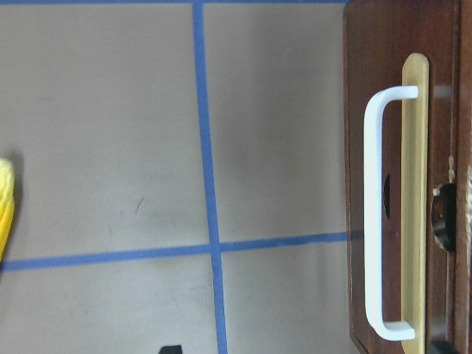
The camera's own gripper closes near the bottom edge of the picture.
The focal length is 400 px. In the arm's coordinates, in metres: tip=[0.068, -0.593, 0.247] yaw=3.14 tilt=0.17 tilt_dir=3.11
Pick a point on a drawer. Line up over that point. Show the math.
Drawer: pixel (377, 52)
Spot straight below the gripper: (242, 235)
Error right in the image ≈ 0.103 m
Error up in the image ≈ 0.160 m
Image right, in the arm's axes = (cos(yaw), sin(yaw)) = (cos(3.14), sin(3.14)) = (-1.000, 0.002)
Image up, in the arm's axes = (-sin(yaw), cos(yaw)) = (-0.002, -1.000)
Move = error right * image right + error up * image up = 0.103 * (-1.000, 0.002) + 0.160 * (-0.002, -1.000) = (-0.103, -0.160) m
Target = tip + move = (0.068, -0.593) + (-0.103, -0.160) = (-0.035, -0.753) m
Length of the move = sqrt((-0.103)^2 + (-0.160)^2) = 0.190 m
Lined up to begin with (within 0.02 m)? 0.190 >= 0.02, so no
